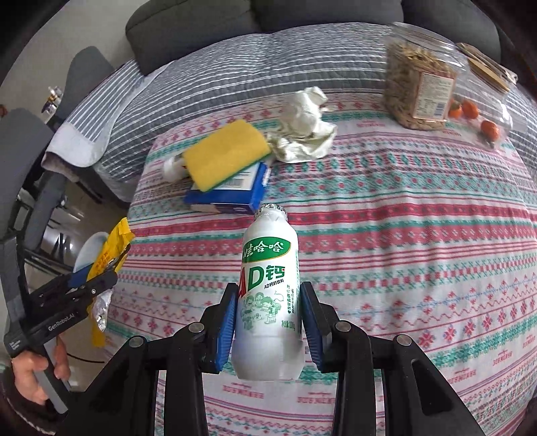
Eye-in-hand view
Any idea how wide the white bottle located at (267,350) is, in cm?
3.1 cm

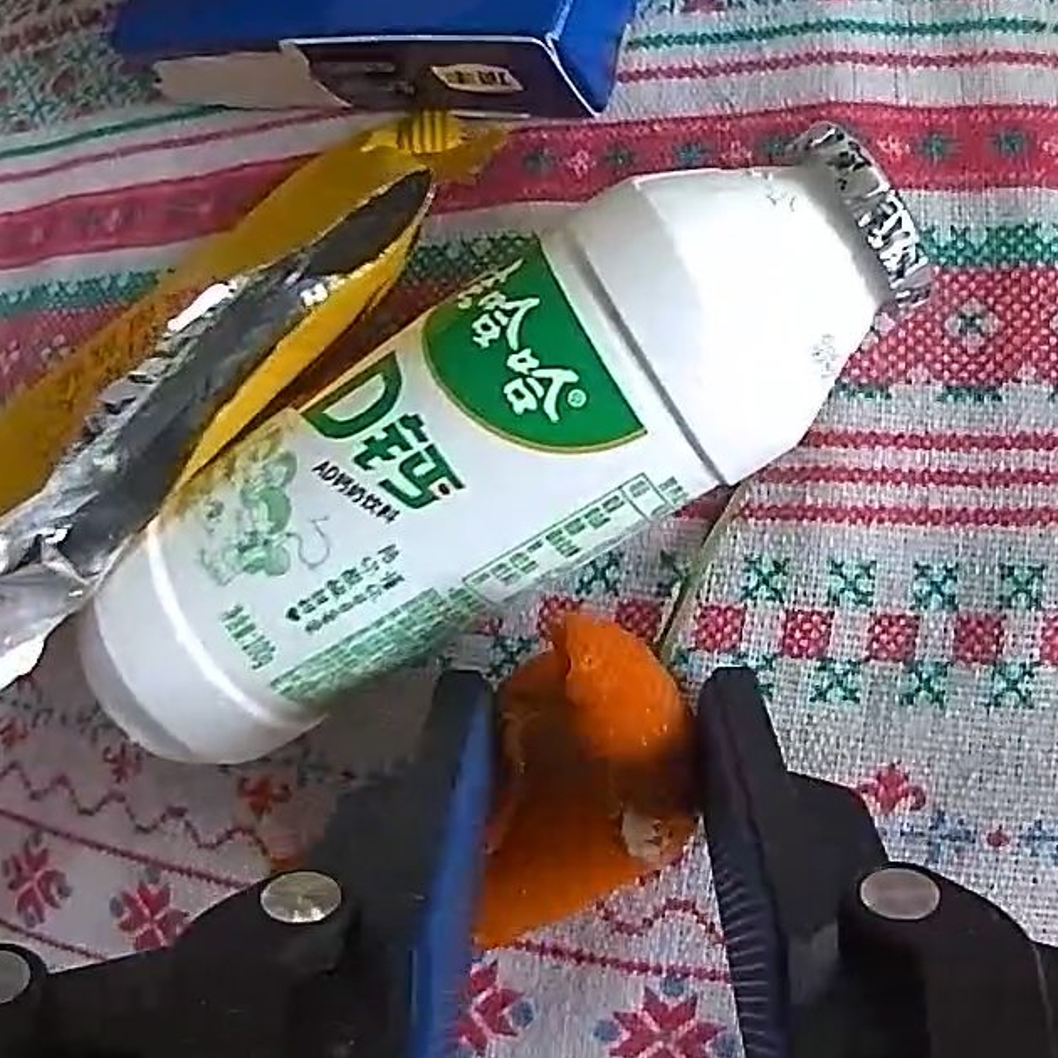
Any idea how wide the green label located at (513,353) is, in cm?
1.5 cm

